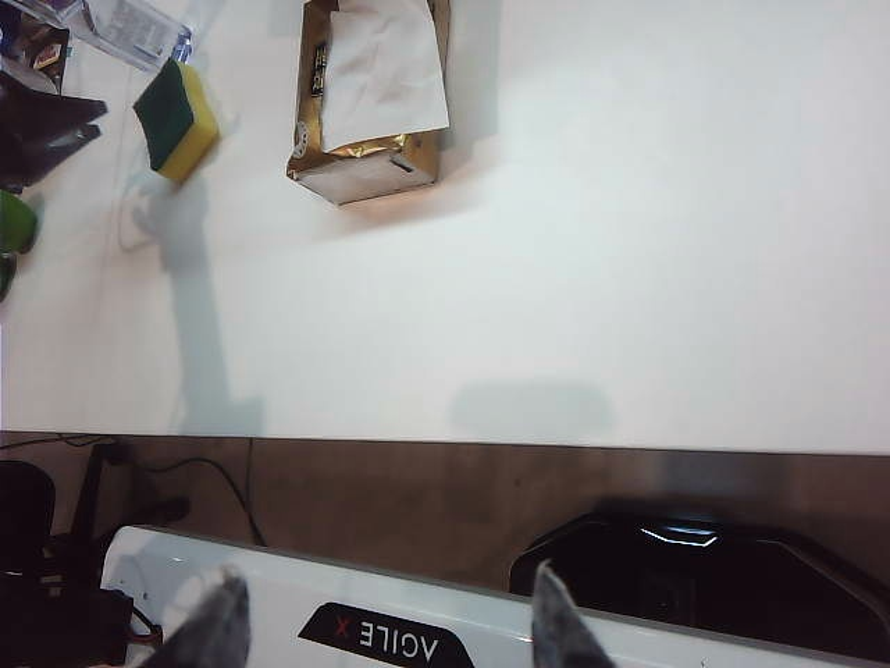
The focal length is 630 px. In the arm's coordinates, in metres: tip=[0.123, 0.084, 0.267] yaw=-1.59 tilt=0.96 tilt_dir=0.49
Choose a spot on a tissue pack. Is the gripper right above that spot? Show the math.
Tissue pack: at (381, 166)
Spot straight below the gripper: (867, 511)
Error right in the picture ≈ -0.197 m
Error up in the picture ≈ 0.222 m
Picture right, in the arm's axes = (cos(yaw), sin(yaw)) = (cos(-1.59), sin(-1.59)) = (-0.019, -1.000)
Picture up, in the arm's axes = (-sin(yaw), cos(yaw)) = (1.000, -0.019)
Move = error right × picture right + error up × picture up = -0.197 × (-0.019, -1.000) + 0.222 × (1.000, -0.019) = (0.226, 0.193) m
New position = tip + move = (0.123, 0.084) + (0.226, 0.193) = (0.349, 0.277) m
Distance to move = √(0.226² + 0.193²) = 0.297 m
Lined up (within 0.02 m)? 0.297 ≥ 0.02, so no
